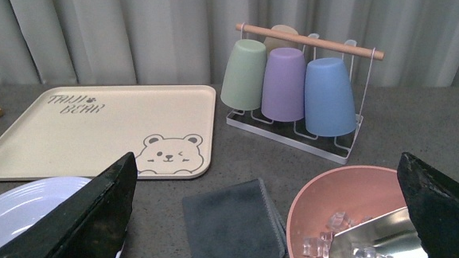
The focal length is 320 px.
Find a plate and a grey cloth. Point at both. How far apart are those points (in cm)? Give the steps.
Plate: pixel (8, 214), depth ~ 41.3 cm
Grey cloth: pixel (235, 224), depth ~ 41.8 cm
Offset across the image ~ 29.8 cm
Depth offset = 41.8 - 41.3 = 0.5 cm
Distance = sqrt(offset across the image**2 + depth offset**2) = sqrt(29.8**2 + 0.5**2) = 29.8 cm
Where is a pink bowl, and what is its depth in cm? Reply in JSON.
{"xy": [363, 192], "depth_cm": 38.7}
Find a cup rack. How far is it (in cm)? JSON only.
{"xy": [335, 149], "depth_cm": 54.5}
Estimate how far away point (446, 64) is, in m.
0.723
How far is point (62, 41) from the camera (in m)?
0.713
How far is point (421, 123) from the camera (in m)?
0.621
